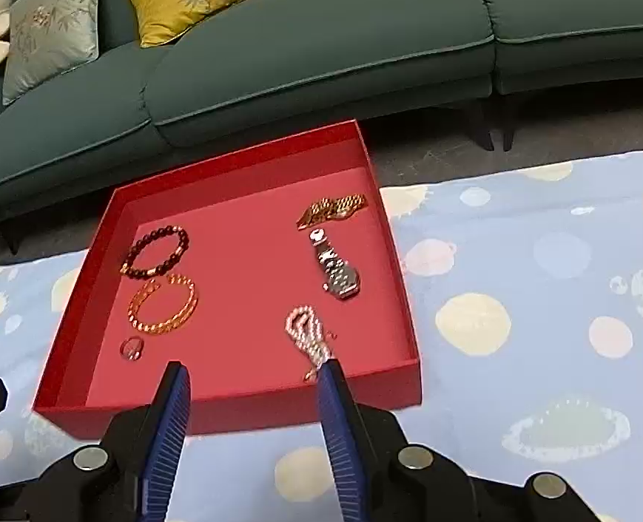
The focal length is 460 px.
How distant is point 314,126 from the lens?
883 mm

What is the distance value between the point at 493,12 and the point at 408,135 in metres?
0.43

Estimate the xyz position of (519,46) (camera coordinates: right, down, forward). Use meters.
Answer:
(0.378, -0.387, 0.719)

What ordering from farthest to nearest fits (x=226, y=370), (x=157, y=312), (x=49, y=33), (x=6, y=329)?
(x=49, y=33) > (x=6, y=329) > (x=157, y=312) > (x=226, y=370)

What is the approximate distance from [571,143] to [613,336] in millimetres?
861

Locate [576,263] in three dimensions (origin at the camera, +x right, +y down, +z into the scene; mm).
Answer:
(174, 2, 274)

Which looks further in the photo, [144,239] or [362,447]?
[144,239]

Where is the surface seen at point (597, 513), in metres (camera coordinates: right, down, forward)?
(0.143, 0.123, 0.170)

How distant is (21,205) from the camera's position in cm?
102.6

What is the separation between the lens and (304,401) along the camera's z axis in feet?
0.75

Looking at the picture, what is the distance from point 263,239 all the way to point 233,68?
559 millimetres

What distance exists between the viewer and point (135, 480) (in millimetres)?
71

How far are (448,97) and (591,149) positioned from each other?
1.235ft

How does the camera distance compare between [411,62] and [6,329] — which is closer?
[6,329]

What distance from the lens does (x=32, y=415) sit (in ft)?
0.97

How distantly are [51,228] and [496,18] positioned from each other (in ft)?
4.54

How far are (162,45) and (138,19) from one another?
15.3cm

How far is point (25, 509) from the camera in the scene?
5.8 cm

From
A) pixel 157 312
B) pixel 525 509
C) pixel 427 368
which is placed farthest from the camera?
pixel 157 312

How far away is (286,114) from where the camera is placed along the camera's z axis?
0.84 m

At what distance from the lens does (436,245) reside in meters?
0.32

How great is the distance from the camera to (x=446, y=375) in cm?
25.1
